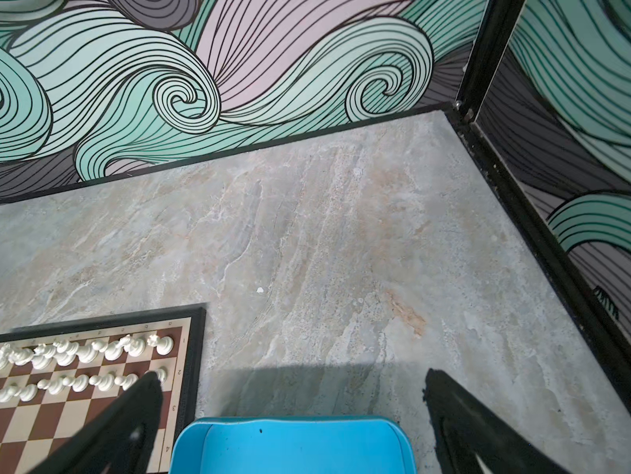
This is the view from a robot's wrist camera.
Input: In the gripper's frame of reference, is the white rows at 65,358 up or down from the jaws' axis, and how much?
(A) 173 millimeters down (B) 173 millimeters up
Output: A
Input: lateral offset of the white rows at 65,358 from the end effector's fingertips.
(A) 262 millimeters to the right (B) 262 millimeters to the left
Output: B
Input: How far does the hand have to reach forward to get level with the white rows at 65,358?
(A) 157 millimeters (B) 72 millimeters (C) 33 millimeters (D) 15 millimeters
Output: A
